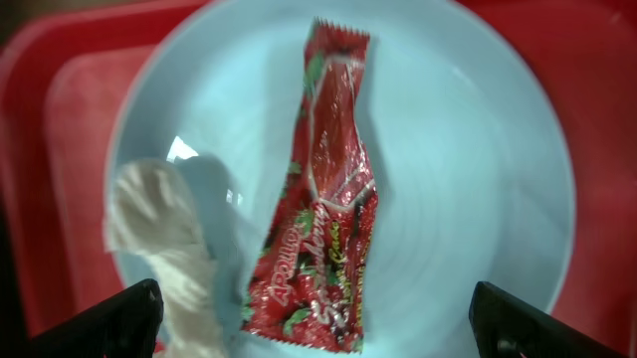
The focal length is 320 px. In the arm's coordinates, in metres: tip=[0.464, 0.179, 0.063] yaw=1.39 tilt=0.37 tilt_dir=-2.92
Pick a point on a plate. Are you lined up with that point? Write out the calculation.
Plate: pixel (456, 120)
Going straight down, the gripper lands at: (330, 251)
Offset right in the picture ~ 0.049 m
Offset up in the picture ~ 0.055 m
Picture right, in the arm's axes = (cos(yaw), sin(yaw)) = (cos(1.39), sin(1.39)) = (0.180, 0.984)
Picture up, in the arm's axes = (-sin(yaw), cos(yaw)) = (-0.984, 0.180)
Move = offset right * picture right + offset up * picture up = 0.049 * (0.180, 0.984) + 0.055 * (-0.984, 0.180) = (-0.045, 0.058) m
Goal = tip + move = (0.464, 0.179) + (-0.045, 0.058) = (0.419, 0.237) m
Distance to move = sqrt((-0.045)**2 + 0.058**2) = 0.073 m
Lined up (within 0.02 m)? 0.073 >= 0.02, so no
